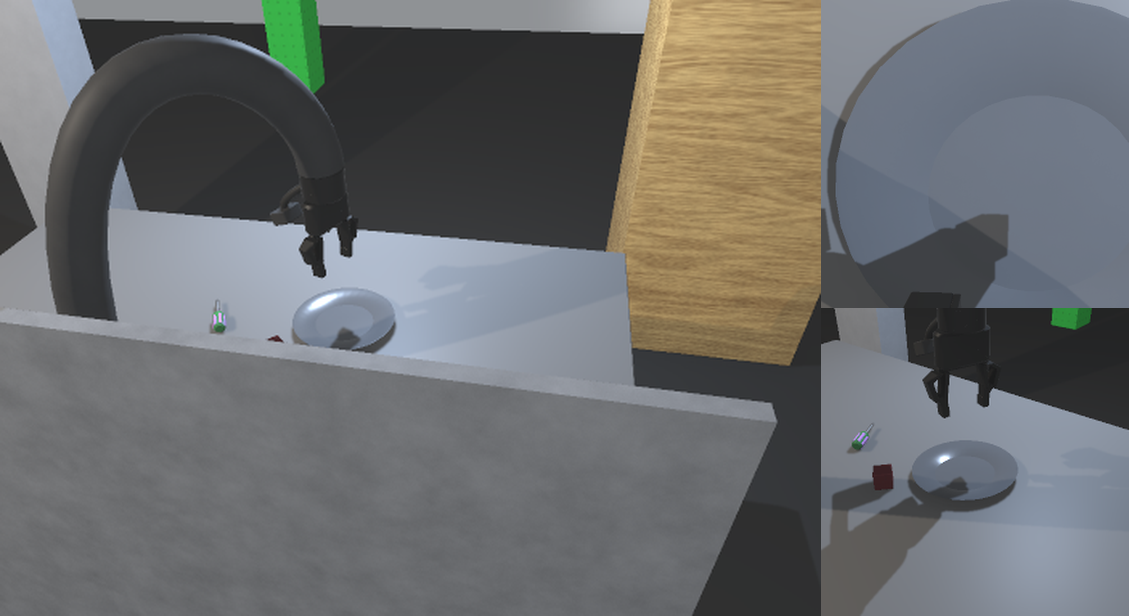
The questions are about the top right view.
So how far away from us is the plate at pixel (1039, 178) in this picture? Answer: 20.5 centimeters
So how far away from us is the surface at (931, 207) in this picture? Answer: 21.6 centimeters
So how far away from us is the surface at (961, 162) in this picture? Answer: 20.6 centimeters
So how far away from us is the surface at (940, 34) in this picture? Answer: 17.8 centimeters
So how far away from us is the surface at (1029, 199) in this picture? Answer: 20.9 centimeters
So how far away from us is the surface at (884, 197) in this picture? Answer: 20.9 centimeters
